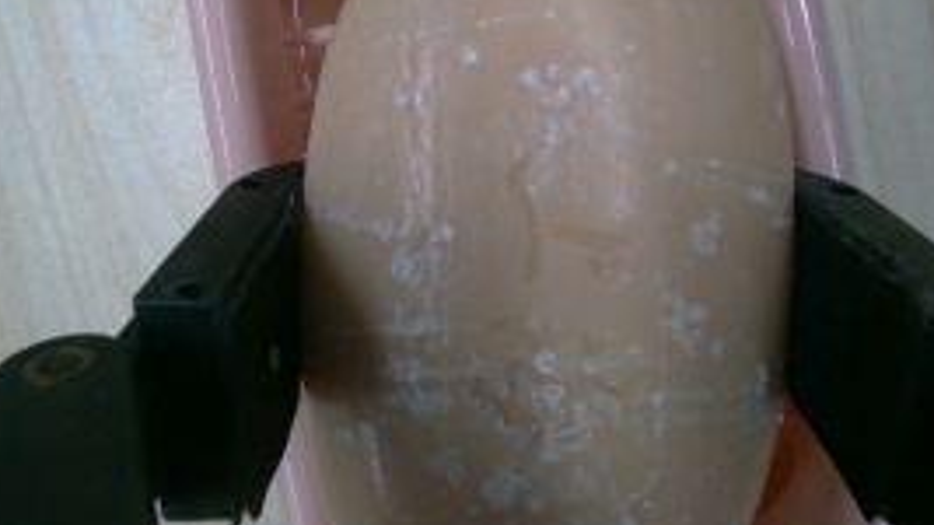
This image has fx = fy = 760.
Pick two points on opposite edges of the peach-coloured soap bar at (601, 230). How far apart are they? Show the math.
Actual span: about 5.2 cm
Edges: (309, 230), (788, 230)
Span in the image = 788 - 309 = 479 px
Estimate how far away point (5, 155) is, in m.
0.14
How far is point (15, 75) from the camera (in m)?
0.14
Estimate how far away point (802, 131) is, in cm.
9.4
